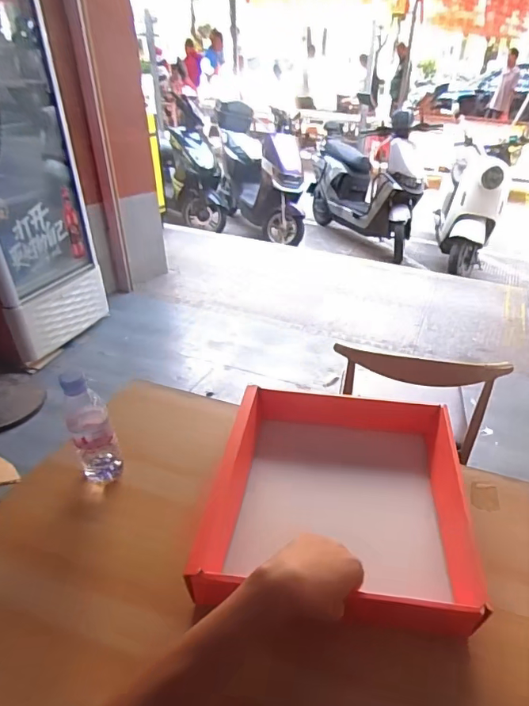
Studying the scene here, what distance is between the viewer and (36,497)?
0.65m

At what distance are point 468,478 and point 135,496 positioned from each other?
1.791 feet

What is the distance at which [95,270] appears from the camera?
2769mm

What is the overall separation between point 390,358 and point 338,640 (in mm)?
787

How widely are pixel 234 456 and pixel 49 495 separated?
0.27 meters

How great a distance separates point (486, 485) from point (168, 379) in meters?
1.80

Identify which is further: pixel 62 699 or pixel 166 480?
pixel 166 480

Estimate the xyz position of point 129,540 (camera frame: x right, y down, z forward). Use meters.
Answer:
(-0.207, 0.294, 0.681)

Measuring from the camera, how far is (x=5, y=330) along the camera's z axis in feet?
8.69

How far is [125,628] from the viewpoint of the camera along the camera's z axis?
2.035 ft

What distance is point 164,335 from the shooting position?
2697 millimetres

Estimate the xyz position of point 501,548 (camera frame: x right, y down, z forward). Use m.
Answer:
(0.359, 0.297, 0.617)

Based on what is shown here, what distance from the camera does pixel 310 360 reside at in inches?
95.94

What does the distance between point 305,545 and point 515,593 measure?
0.36 meters

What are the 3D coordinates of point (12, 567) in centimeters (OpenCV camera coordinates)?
(-32.8, 28.4, 58.4)

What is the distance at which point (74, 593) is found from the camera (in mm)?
606

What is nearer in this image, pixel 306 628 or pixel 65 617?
pixel 306 628

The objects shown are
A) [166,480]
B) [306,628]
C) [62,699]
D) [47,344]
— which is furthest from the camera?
[47,344]

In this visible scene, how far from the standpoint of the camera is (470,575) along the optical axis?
1.737 feet

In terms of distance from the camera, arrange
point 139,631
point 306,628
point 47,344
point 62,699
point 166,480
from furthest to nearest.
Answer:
1. point 47,344
2. point 166,480
3. point 139,631
4. point 62,699
5. point 306,628

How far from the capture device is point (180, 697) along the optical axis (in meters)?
0.37

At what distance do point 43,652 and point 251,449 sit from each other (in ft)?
1.26
